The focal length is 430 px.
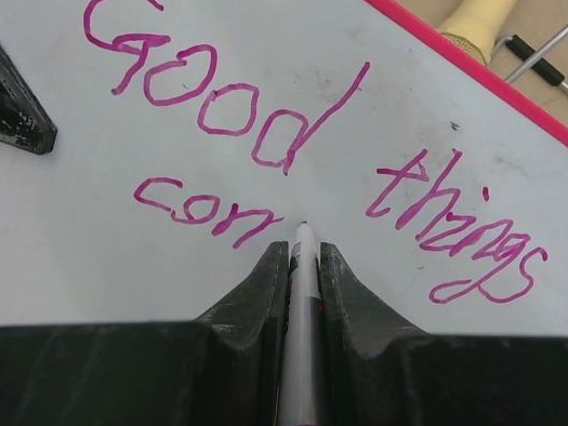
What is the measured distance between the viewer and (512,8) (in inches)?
11.77

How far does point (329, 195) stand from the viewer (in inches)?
6.71

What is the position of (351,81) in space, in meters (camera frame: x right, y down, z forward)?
(0.024, -0.048, 0.153)

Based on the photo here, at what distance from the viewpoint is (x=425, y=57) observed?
0.146 metres

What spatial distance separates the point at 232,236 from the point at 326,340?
91 mm

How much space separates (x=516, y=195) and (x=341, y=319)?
11.8 centimetres

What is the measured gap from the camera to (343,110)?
0.157m

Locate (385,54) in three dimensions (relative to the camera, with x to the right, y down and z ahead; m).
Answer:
(0.036, -0.056, 0.148)

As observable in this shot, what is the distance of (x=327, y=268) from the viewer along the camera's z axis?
117 millimetres

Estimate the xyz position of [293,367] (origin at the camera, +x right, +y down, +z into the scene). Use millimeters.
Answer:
(2, 30, 85)

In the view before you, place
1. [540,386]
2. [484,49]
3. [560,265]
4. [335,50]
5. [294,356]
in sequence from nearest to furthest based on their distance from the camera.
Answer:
[540,386] → [294,356] → [335,50] → [560,265] → [484,49]

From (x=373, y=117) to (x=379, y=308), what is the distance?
8.7cm

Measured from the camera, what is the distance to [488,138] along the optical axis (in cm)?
15.6

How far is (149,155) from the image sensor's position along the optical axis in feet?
0.559

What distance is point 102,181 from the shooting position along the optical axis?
17.6cm

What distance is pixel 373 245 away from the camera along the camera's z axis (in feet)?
0.582

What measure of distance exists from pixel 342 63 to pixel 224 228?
0.265 ft

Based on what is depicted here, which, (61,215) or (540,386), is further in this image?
(61,215)

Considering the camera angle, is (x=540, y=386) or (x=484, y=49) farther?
(x=484, y=49)

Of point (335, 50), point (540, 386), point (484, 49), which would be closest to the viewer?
point (540, 386)

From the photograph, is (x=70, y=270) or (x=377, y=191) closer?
(x=377, y=191)

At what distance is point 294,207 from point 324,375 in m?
0.096

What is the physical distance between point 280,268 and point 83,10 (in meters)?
0.119
